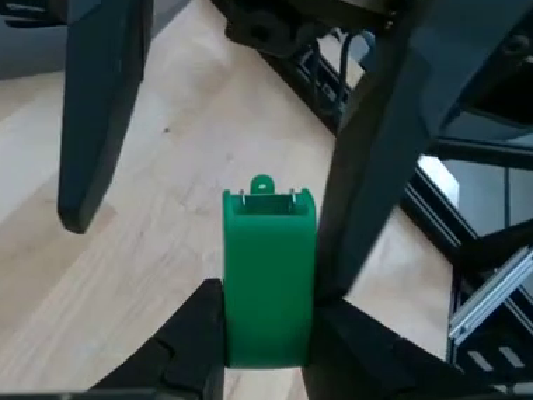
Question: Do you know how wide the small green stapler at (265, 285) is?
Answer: 1.7 centimeters

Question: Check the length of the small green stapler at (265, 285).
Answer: 3.9 centimeters

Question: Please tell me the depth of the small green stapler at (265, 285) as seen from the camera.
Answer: 8.7 centimeters

